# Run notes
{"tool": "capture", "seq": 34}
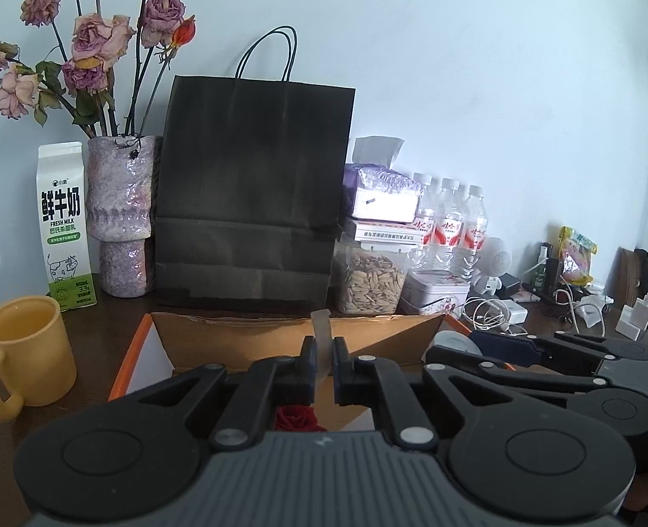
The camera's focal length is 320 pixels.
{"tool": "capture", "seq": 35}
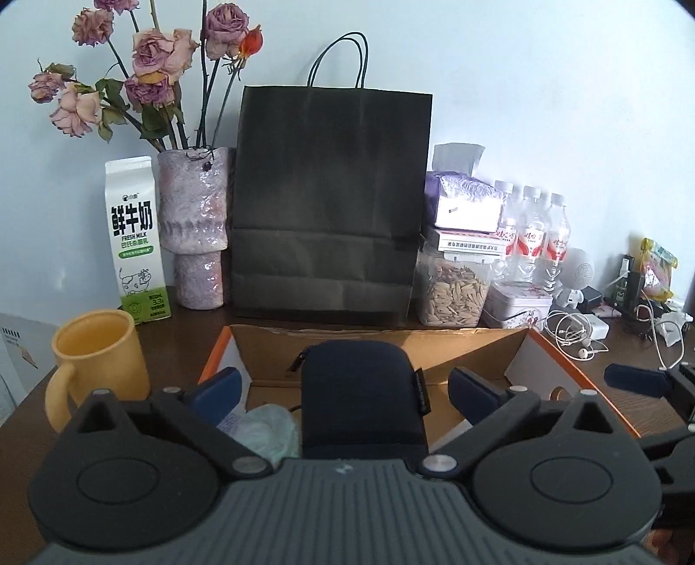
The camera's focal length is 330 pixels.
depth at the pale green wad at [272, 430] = 16.5 cm.
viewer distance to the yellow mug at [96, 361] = 21.1 cm.
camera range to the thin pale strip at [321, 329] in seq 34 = 14.1 cm.
